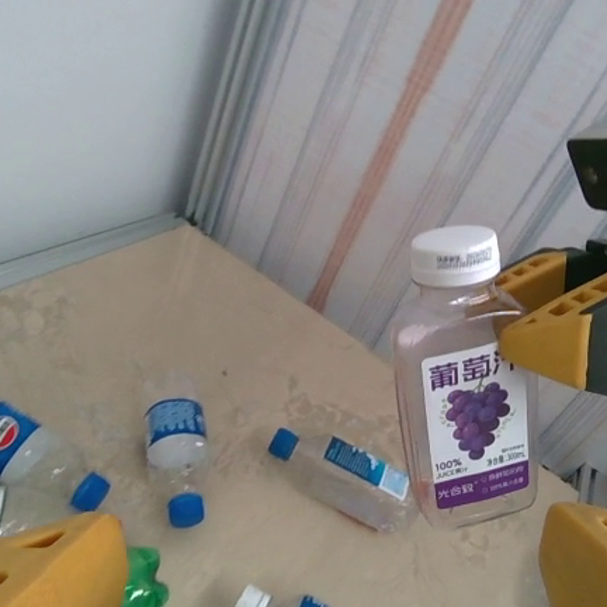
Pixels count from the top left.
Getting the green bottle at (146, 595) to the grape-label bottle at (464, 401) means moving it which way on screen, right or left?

right

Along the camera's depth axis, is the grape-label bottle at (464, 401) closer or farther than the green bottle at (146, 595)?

closer

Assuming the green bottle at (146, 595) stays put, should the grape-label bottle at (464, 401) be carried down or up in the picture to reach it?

down

